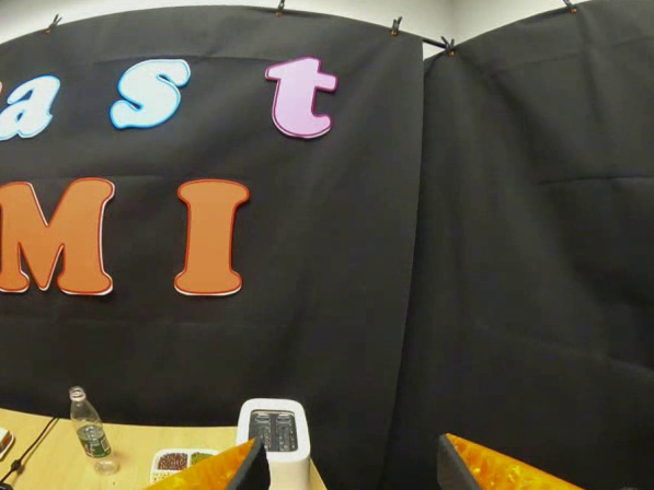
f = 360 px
Depth-wise, which is further back, the spot at x=586, y=237 or the spot at x=435, y=85?
Looking at the spot at x=586, y=237 and the spot at x=435, y=85, the one further back is the spot at x=435, y=85.
the spot at x=471, y=351 vs the spot at x=439, y=77, which is further away
Of the spot at x=471, y=351 and the spot at x=439, y=77, the one with the larger depth is the spot at x=439, y=77.
Depth of the spot at x=288, y=481 from the viewer?
The depth of the spot at x=288, y=481 is 0.418 m.
Out of the spot at x=327, y=124 and the spot at x=612, y=208, which one is the farther away?
Of the spot at x=327, y=124 and the spot at x=612, y=208, the camera is farther from the spot at x=327, y=124.
